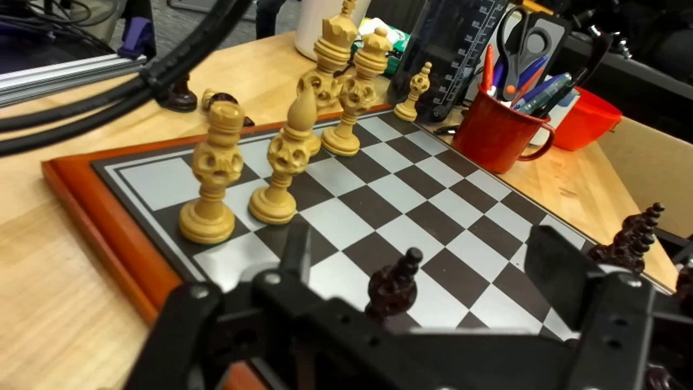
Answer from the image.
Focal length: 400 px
<question>What's the depth of the surface at (x=302, y=362) in this frame? Measure in centimeters.</question>
<answer>Its depth is about 9.4 centimeters.</answer>
<question>I'd like the distance from the camera to the red mug. Measure in centimeters. If something is missing from the image, reply 'absent'.</question>
<answer>Approximately 45.1 centimeters.</answer>
<question>Locate a chess board and estimate the distance from the camera (centimeters). If something is missing from the image, reply 'absent'.</question>
<answer>(x=373, y=233), 27.5 centimeters</answer>
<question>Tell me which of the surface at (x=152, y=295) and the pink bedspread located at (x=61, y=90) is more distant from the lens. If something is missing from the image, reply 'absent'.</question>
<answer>absent</answer>
